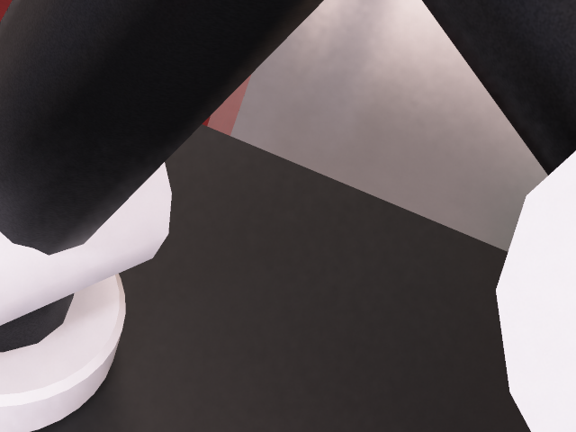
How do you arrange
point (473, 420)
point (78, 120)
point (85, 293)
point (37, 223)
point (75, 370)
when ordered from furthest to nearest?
point (473, 420) → point (85, 293) → point (75, 370) → point (37, 223) → point (78, 120)

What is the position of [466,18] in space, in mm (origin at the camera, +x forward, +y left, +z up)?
(207, -37, 41)

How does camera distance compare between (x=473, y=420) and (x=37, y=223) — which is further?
(x=473, y=420)

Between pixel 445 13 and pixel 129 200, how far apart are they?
0.847 feet

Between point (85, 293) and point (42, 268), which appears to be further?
point (85, 293)

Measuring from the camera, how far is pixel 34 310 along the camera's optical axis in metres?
0.451

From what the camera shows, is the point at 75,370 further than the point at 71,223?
Yes

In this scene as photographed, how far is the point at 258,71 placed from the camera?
1967 millimetres

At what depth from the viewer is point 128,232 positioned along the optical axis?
456mm

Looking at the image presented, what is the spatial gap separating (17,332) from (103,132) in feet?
0.584

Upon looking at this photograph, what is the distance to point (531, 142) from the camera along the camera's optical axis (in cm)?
21.7

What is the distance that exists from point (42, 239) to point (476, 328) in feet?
1.078

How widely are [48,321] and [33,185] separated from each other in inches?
5.19

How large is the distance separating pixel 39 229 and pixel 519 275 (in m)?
0.250

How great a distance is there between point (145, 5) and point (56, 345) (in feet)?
0.842

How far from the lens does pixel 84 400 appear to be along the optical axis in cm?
50.7

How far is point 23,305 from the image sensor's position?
0.437m

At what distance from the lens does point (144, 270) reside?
591 millimetres

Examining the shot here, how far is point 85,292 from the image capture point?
0.522 m

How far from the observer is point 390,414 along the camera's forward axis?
22.47 inches

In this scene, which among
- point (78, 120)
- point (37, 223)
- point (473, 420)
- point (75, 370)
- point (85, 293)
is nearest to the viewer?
point (78, 120)

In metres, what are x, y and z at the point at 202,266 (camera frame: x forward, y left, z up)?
(0.608, 0.052, -0.031)

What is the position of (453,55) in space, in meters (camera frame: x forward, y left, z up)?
(2.235, -0.374, 0.363)
